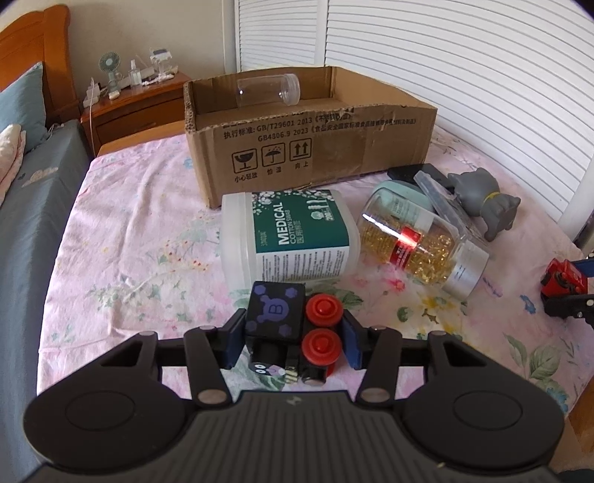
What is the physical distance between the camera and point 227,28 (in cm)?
105.0

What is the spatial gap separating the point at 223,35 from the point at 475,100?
4.247ft

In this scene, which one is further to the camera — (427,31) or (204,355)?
(427,31)

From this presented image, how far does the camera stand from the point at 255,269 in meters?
0.157

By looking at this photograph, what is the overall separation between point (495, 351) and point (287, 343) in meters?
0.145

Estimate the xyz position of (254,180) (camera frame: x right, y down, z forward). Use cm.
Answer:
(-3.4, -5.9, 22.6)

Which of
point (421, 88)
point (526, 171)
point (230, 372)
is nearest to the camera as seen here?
point (230, 372)

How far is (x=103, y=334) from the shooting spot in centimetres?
15.0

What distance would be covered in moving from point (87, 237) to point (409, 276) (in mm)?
285

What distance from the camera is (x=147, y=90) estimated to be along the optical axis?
2.654ft

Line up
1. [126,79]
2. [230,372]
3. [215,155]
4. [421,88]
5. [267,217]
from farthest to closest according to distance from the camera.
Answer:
[126,79] → [421,88] → [215,155] → [267,217] → [230,372]

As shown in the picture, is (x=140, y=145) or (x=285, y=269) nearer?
(x=285, y=269)

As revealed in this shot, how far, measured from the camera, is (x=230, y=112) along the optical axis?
0.375 meters

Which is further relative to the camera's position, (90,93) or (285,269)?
(90,93)

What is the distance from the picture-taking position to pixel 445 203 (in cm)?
20.2

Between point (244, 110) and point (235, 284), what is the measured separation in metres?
0.321

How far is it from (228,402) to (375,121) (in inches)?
9.63

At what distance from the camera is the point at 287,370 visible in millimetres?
122

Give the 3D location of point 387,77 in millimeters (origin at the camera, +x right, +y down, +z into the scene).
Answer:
(225, -417, 549)

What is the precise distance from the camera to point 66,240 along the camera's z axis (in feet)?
0.683

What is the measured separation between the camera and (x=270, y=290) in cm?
13.5

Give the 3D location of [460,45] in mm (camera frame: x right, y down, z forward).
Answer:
(323, -398, 354)

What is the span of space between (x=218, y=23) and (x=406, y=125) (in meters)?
1.393
